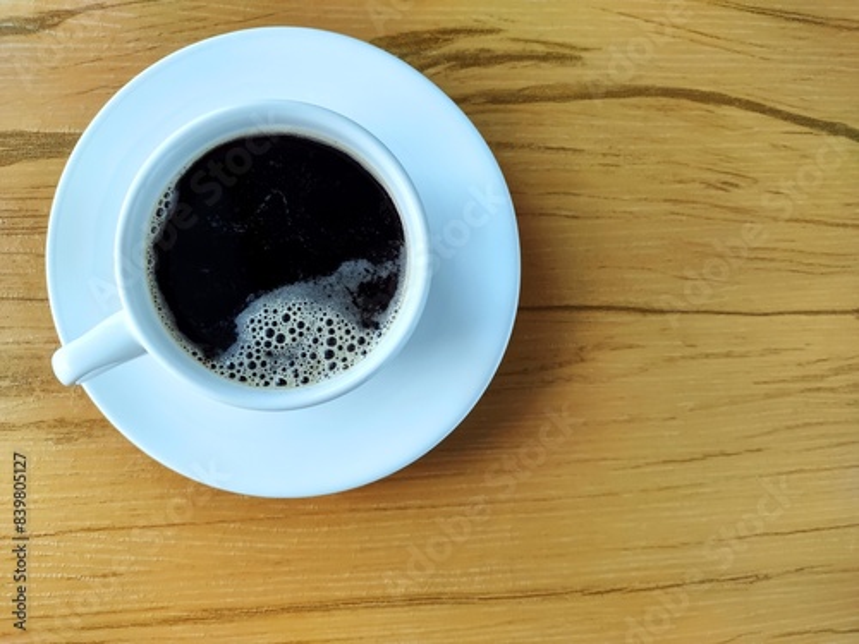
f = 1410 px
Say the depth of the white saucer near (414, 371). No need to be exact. 436 millimetres
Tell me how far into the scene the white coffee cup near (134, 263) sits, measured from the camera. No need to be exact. 402 millimetres
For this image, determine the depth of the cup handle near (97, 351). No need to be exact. 391 millimetres
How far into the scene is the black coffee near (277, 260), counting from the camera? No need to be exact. 423 millimetres
